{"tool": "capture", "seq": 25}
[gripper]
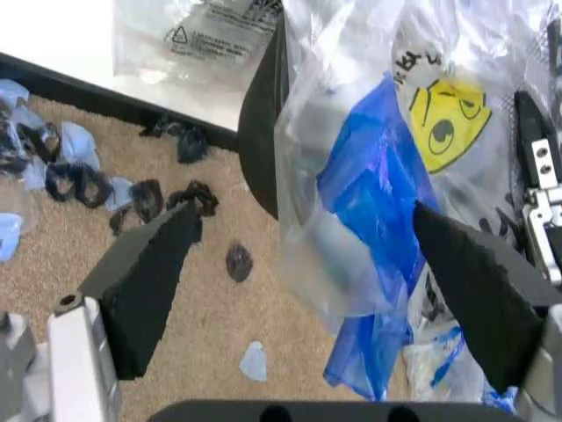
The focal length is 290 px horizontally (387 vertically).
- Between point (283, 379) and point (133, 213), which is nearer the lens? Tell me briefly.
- Should be point (133, 213).
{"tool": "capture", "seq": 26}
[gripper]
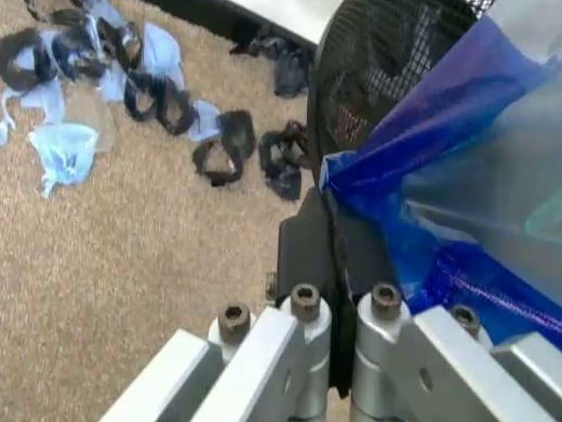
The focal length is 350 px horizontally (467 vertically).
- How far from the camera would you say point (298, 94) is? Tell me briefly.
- Depth: 55.5 cm.
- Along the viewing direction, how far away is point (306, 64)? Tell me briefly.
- Depth: 54.4 cm.
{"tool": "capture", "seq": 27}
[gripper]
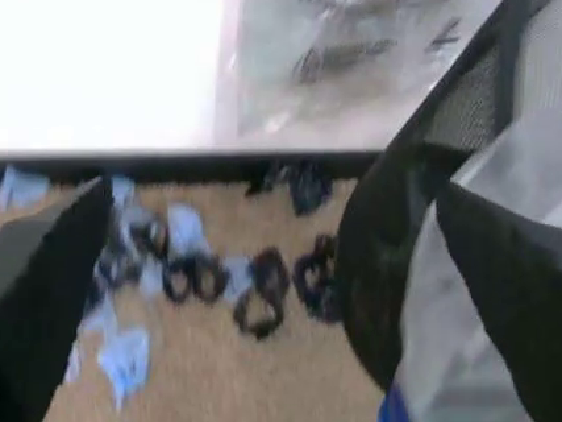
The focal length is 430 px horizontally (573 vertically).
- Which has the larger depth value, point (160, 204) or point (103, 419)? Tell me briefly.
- Point (160, 204), by depth.
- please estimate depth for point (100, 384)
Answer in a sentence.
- Its depth is about 46.8 cm.
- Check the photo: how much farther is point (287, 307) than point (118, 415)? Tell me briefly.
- 11.5 cm, approximately.
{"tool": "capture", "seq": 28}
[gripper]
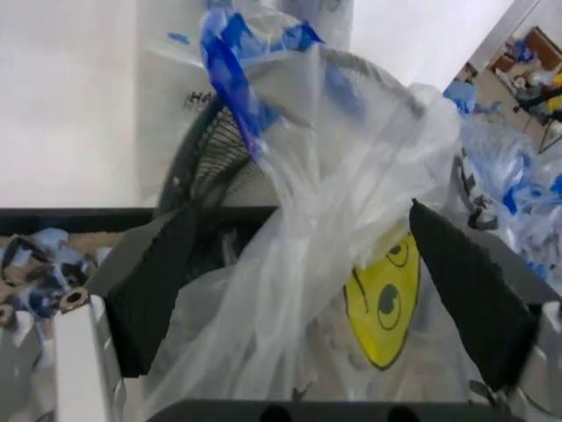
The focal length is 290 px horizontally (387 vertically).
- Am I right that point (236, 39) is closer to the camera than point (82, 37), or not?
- yep
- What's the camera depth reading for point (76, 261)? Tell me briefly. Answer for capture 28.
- Around 48.6 cm.
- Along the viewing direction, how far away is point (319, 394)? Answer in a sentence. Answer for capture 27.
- It's 54.5 cm away.
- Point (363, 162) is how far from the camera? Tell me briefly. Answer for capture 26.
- Roughly 12.9 cm.
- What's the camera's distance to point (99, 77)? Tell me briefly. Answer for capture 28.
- Maybe 35.2 cm.
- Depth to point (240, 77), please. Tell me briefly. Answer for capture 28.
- 14.2 cm.
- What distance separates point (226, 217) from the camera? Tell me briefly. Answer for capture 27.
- About 59.9 cm.
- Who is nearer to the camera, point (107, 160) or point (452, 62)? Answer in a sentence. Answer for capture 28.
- It looks like point (107, 160) is nearer.
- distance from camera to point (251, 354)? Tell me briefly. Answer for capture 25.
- Around 54.1 cm.
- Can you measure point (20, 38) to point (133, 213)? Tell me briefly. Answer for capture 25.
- Close to 23.0 cm.
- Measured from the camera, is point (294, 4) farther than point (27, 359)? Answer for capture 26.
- yep
